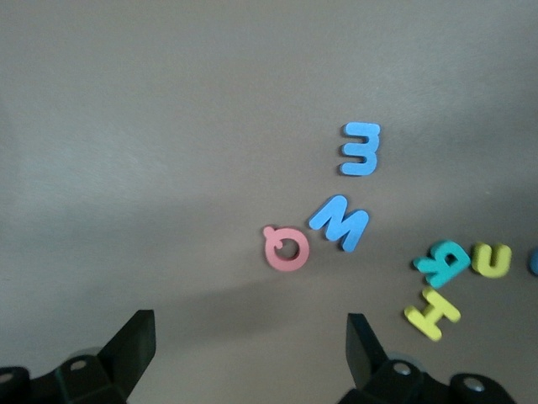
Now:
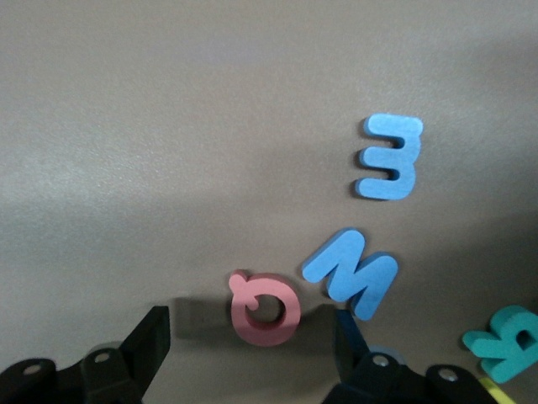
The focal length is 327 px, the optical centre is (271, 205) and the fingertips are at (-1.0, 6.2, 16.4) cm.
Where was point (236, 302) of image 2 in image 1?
[268, 244]
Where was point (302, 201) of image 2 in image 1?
[307, 179]
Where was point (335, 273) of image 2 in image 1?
[329, 223]
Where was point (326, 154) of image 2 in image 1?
[320, 148]
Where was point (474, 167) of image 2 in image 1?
[415, 152]
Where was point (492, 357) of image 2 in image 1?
[430, 272]
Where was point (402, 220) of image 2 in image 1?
[370, 188]
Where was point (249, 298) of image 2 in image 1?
[277, 241]
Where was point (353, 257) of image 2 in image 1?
[340, 213]
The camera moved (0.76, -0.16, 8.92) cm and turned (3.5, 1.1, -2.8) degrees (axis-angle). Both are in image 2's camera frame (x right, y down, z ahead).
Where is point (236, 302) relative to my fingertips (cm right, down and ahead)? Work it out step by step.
In image 1: (268, 244)
Lens distortion: small
Without the rotation = (268, 244) rotated by (-3.5, -1.1, 2.8) degrees = (259, 264)
Shift in y = 264 - 302 = -38 px
Pixels from centre = 264 - 205 = 59 px
Depth = (focal length * move down - pixels from centre * move ahead) / shift = (327 * (-0.16) - 59 * 8.92) / (-38) = (-52.32 - 526.28) / (-38) = -578.6 / (-38) = 15.2 cm
Right of the camera = (x - centre x) * depth / focal length = (236 - 271) * 15.2 / 327 = -1.6 cm
Down from the camera = (y - centre y) * depth / focal length = (302 - 205) * 15.2 / 327 = 4.5 cm
Offset = (right, down, depth) - fingertips = (-1.6, 4.5, 15.2) - (-1.0, 6.2, 16.4) = (-0.6, -1.7, -1.2) cm
If I closed now, would that point be between the fingertips? no
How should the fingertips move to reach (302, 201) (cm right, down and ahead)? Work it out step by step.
In image 1: (307, 179)
Lens distortion: small
Without the rotation = (307, 179) rotated by (-3.5, -1.1, 2.8) degrees = (301, 201)
Shift in x = 301 - 302 = -1 px, too small to triangulate
Depth: about 15.0 cm
Right of the camera = (x - centre x) * depth / focal length = (302 - 271) * 15.0 / 327 = 1.4 cm
Down from the camera = (y - centre y) * depth / focal length = (201 - 205) * 15.0 / 327 = -0.2 cm
Offset = (right, down, depth) - fingertips = (1.4, -0.2, 15.0) - (-1.0, 6.2, 16.4) = (2.4, -6.4, -1.4) cm
If I closed now, would that point be between the fingertips? no
